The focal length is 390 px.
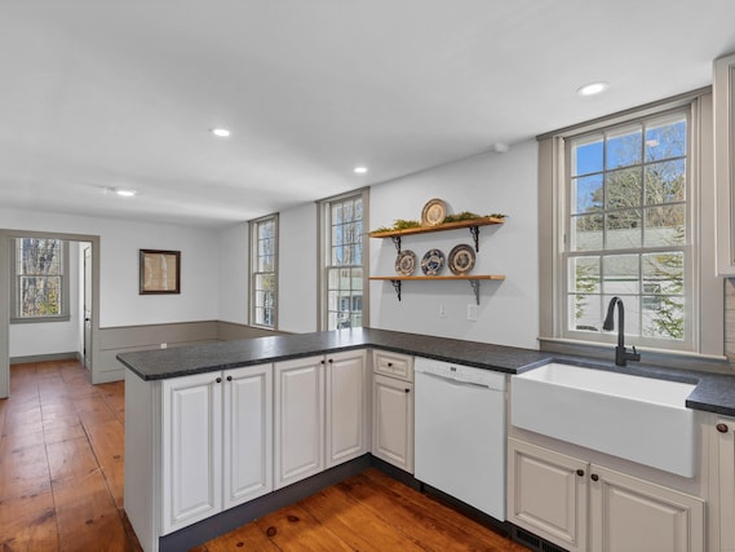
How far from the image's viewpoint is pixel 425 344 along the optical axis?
288 centimetres

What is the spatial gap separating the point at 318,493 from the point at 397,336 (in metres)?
1.29

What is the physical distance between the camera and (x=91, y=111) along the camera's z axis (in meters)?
2.13

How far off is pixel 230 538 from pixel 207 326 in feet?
15.9

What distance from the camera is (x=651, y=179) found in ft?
7.56

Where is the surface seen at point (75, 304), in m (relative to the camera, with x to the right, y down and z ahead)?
(-5.31, 0.52, 6.90)

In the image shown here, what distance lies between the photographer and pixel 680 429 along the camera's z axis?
1598mm

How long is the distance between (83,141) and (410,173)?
2.47 m

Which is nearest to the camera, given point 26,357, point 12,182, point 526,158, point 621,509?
point 621,509

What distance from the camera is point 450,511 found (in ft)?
7.83

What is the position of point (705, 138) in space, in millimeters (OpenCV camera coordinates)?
(1734, -703, 2078)

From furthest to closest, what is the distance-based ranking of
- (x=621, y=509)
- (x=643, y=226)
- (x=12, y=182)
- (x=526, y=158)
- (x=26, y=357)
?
(x=26, y=357)
(x=12, y=182)
(x=526, y=158)
(x=643, y=226)
(x=621, y=509)

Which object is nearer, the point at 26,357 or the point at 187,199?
the point at 187,199

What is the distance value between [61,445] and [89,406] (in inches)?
46.4

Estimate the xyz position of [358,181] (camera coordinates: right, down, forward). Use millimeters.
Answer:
(-92, -896, 3714)

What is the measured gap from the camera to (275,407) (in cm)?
232

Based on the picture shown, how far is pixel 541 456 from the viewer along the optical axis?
2001 millimetres

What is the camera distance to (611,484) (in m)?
1.78

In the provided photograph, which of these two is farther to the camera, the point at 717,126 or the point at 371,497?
the point at 371,497

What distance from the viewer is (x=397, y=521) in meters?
2.27

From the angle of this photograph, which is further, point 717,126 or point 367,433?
point 367,433

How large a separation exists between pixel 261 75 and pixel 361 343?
1.81m

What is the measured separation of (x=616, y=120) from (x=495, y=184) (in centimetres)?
81
